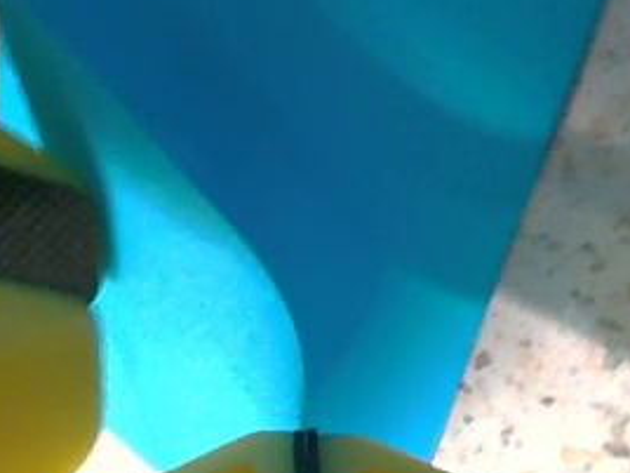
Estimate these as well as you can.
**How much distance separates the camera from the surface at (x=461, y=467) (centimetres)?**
12.5

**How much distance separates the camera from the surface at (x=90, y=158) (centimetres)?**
14.1

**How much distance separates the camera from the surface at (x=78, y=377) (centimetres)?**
8.3

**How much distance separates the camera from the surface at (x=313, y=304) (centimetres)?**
12.5

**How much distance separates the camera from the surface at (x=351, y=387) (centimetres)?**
12.8

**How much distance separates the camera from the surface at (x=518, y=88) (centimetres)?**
9.7

